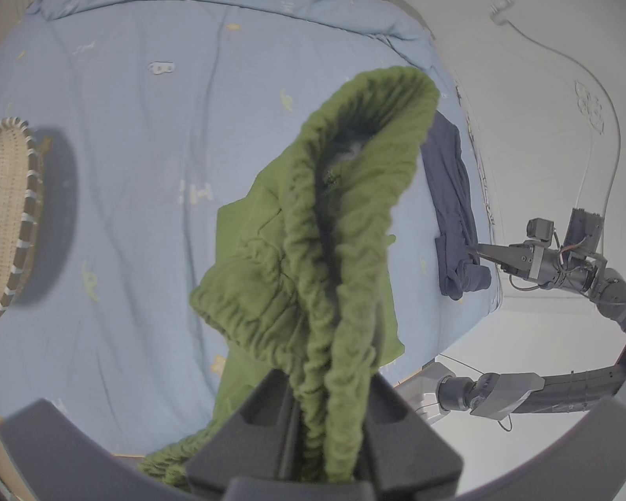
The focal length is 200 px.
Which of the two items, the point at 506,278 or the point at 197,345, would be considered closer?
the point at 197,345

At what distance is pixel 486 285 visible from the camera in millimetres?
536

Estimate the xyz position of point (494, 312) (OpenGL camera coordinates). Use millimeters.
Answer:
(750, -267, -643)

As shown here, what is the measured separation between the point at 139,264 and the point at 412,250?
0.490m

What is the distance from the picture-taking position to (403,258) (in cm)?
40.8

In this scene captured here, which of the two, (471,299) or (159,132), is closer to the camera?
(159,132)

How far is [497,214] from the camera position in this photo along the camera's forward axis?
0.649 m

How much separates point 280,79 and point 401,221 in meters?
0.382

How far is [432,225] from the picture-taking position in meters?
0.466

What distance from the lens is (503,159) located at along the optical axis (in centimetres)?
58.8

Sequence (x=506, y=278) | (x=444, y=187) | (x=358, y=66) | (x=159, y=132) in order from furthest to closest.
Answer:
(x=506, y=278) → (x=444, y=187) → (x=358, y=66) → (x=159, y=132)

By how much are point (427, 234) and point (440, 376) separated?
363mm

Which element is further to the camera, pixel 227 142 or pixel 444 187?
pixel 444 187

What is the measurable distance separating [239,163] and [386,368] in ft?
1.516

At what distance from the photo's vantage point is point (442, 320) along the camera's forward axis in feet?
1.523

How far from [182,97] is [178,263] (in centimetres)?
25.9

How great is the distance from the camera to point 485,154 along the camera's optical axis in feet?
2.139

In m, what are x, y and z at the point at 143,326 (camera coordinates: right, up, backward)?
(-0.220, -0.100, -0.211)

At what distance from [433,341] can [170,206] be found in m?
0.607

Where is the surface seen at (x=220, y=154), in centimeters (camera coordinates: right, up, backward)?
(-13.7, 14.0, -26.6)

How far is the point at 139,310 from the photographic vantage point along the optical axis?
0.211 metres

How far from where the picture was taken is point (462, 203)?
0.531 m

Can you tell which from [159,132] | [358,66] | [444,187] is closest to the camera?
[159,132]
